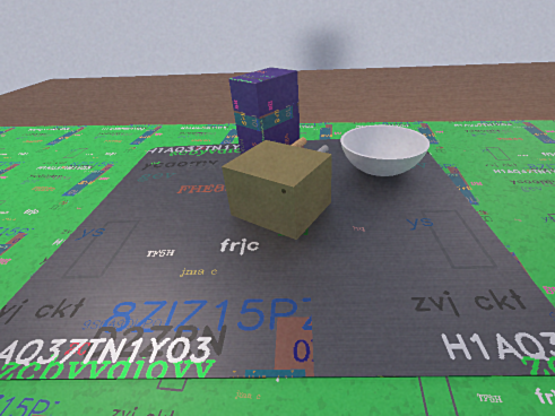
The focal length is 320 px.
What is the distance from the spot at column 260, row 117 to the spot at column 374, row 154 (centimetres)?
18

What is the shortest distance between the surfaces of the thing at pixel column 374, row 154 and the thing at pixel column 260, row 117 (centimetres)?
7

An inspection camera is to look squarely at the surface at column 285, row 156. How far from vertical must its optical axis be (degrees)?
0

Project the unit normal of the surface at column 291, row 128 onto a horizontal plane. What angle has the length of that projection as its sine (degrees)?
90

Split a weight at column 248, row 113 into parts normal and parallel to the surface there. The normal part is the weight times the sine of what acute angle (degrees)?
0

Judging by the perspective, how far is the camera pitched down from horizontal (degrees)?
35

